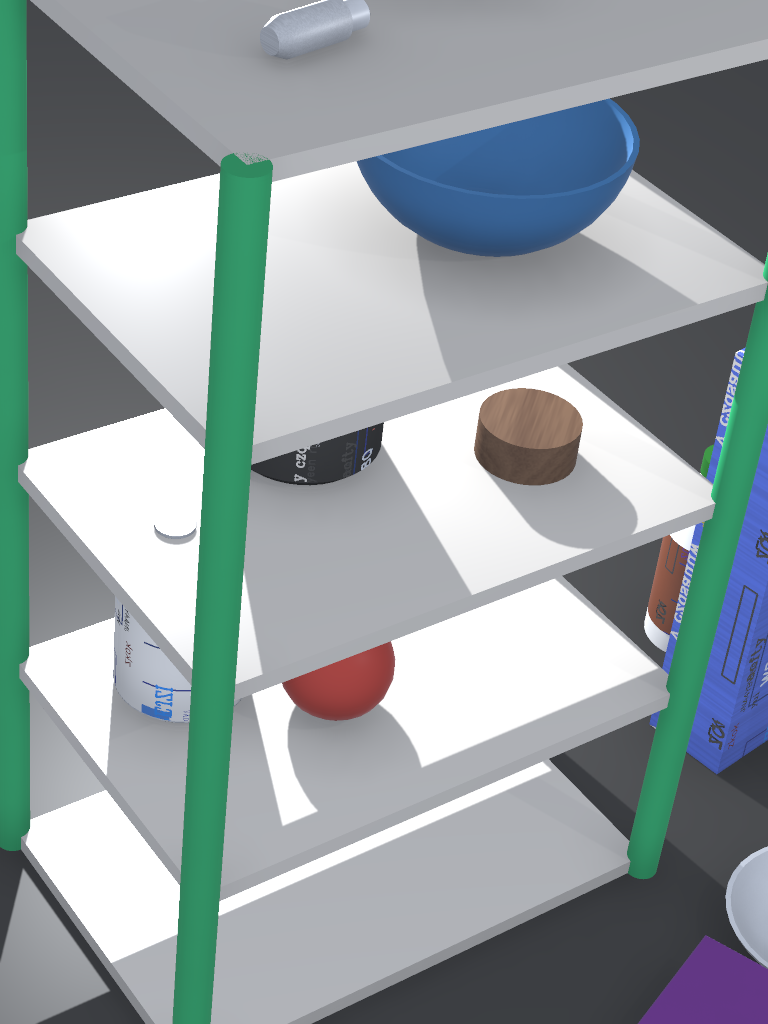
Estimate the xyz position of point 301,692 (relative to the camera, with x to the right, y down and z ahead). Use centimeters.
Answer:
(-4.4, 9.5, 115.8)

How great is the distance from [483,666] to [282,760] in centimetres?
13.9

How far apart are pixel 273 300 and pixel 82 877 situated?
0.415m

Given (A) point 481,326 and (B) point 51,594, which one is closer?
(A) point 481,326

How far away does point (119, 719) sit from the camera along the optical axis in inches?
46.09

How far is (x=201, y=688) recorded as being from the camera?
982mm

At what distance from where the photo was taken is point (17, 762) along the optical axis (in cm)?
124.2

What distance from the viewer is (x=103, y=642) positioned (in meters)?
1.218

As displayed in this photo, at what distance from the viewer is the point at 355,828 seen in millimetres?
1124

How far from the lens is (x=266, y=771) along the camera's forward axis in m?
1.150

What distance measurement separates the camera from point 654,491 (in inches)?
45.23

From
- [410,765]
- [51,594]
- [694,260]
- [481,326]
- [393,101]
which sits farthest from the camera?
[51,594]

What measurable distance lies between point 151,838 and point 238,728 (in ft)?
0.297

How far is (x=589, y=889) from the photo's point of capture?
4.271 ft

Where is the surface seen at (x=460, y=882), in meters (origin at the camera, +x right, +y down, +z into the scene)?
(0.045, 0.217, 1.285)

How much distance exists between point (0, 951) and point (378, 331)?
17.78 inches

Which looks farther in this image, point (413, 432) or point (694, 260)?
point (413, 432)
